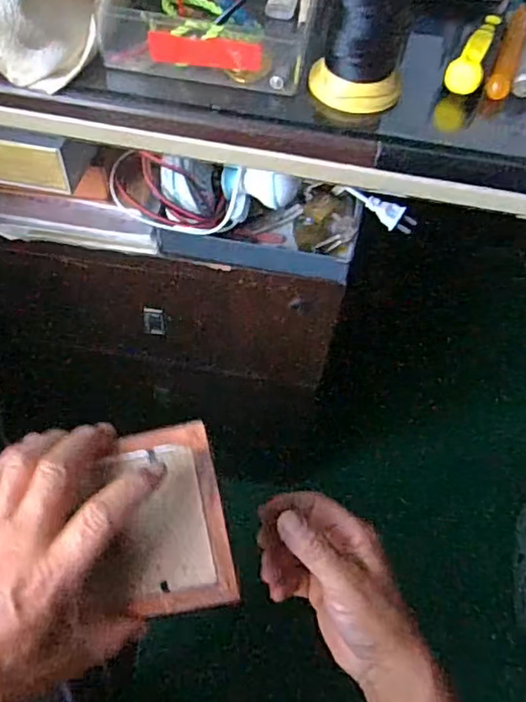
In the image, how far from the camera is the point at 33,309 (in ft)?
2.270

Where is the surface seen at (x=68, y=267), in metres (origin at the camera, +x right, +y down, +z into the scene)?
(-0.224, -0.099, 0.687)

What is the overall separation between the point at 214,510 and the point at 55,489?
3.87 inches

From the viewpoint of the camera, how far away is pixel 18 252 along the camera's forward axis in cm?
66.5

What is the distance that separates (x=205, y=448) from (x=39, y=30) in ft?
0.919

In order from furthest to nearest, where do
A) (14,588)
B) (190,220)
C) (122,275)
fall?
(122,275) → (190,220) → (14,588)

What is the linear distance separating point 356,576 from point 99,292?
0.436 m

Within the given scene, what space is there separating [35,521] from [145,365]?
1.266 feet

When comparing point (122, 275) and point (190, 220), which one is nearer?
point (190, 220)

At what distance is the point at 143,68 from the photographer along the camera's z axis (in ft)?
1.280

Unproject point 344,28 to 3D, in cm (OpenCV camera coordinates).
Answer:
(4.8, -19.3, 35.0)

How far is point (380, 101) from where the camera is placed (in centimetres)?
38.2

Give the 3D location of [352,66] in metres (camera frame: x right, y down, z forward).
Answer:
(0.055, -0.179, 0.370)

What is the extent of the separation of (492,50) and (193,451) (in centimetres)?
32.3

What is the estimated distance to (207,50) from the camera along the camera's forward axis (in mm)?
366

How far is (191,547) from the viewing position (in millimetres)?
392

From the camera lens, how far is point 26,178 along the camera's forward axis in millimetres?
513

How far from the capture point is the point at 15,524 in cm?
35.1

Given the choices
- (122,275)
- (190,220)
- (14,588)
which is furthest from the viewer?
(122,275)

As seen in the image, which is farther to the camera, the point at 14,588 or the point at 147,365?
the point at 147,365

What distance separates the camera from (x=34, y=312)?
0.693m

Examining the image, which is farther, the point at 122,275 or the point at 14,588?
the point at 122,275

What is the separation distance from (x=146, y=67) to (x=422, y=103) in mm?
189
